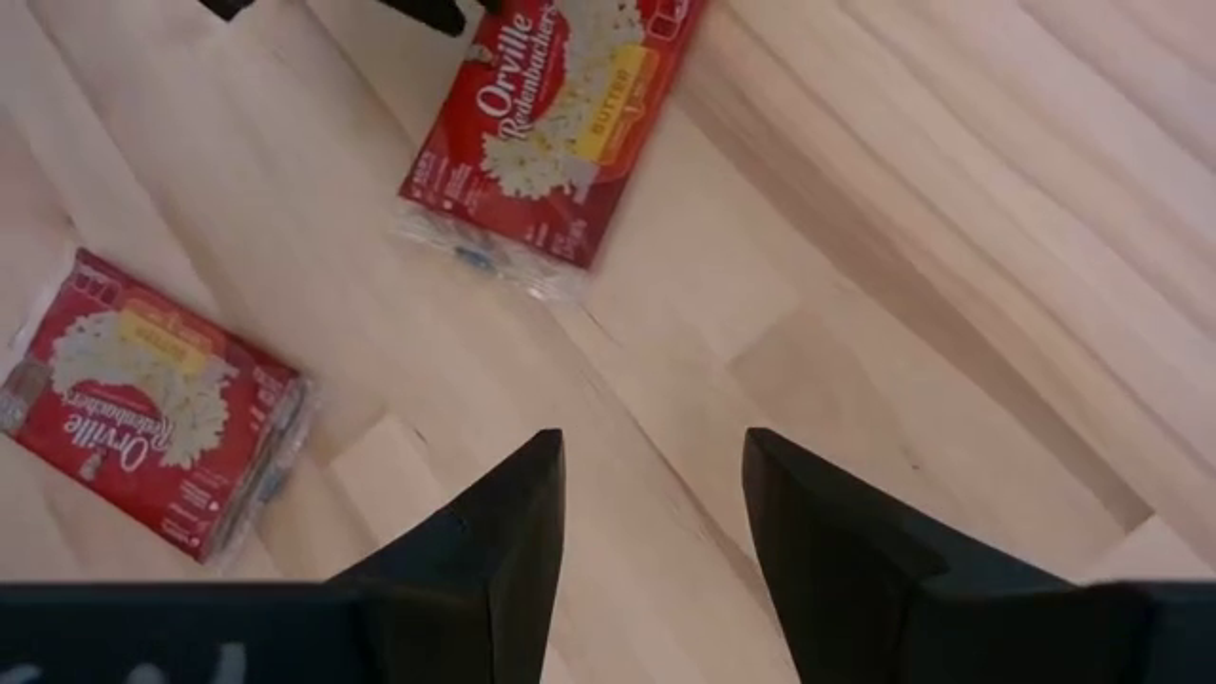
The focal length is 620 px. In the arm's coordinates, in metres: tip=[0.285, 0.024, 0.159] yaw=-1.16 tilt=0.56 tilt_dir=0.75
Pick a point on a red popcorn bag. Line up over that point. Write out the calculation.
Red popcorn bag: pixel (149, 401)
Spot straight below the gripper: (705, 450)
Offset right in the image ≈ -0.274 m
Offset up in the image ≈ 0.023 m
Image right, in the arm's axes = (cos(yaw), sin(yaw)) = (cos(-1.16), sin(-1.16)) = (0.399, -0.917)
Image up, in the arm's axes = (-sin(yaw), cos(yaw)) = (0.917, 0.399)
Move = offset right × image right + offset up × image up = -0.274 × (0.399, -0.917) + 0.023 × (0.917, 0.399) = (-0.088, 0.260) m
New position = tip + move = (0.285, 0.024) + (-0.088, 0.260) = (0.197, 0.284) m
Distance to move = √((-0.088)² + 0.260²) = 0.274 m
Lined up to begin with (within 0.02 m)? 0.274 ≥ 0.02, so no
